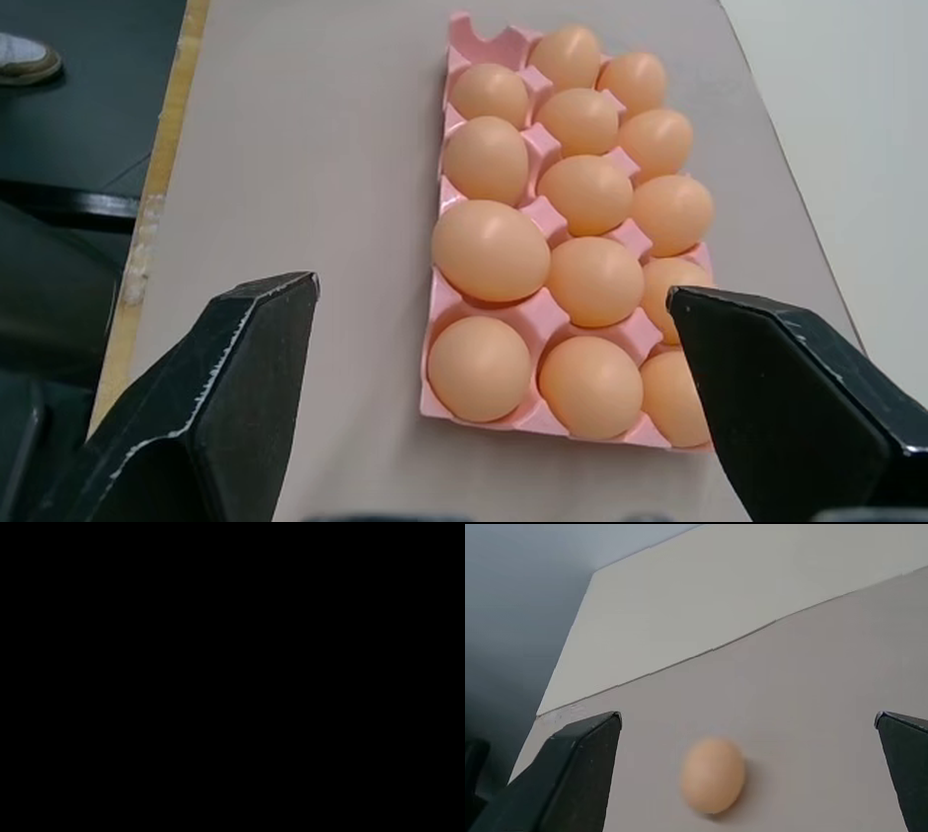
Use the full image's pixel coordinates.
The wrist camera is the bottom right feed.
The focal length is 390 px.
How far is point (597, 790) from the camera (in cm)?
8.2
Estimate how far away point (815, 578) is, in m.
0.406
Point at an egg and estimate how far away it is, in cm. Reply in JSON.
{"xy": [712, 774], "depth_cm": 23.2}
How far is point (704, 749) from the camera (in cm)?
24.3
